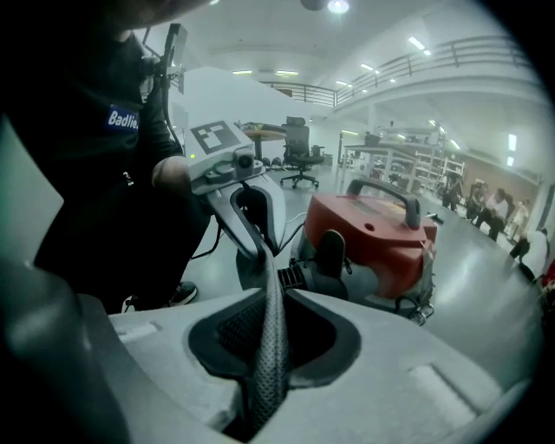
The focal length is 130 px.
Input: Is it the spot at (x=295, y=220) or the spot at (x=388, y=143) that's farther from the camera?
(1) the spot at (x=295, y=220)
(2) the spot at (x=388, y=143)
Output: 2
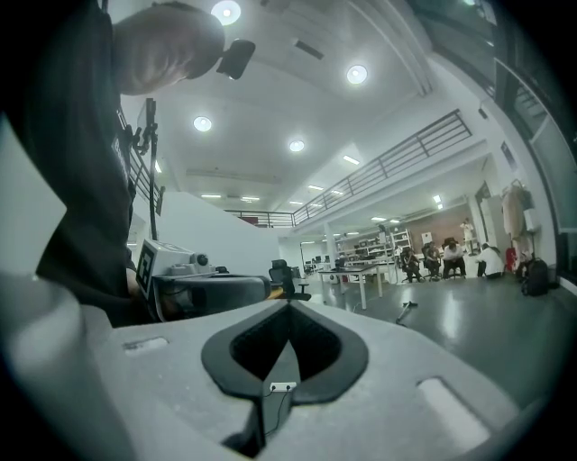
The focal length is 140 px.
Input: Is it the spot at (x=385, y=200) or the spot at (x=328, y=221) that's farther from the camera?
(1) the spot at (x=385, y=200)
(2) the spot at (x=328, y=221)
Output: 2
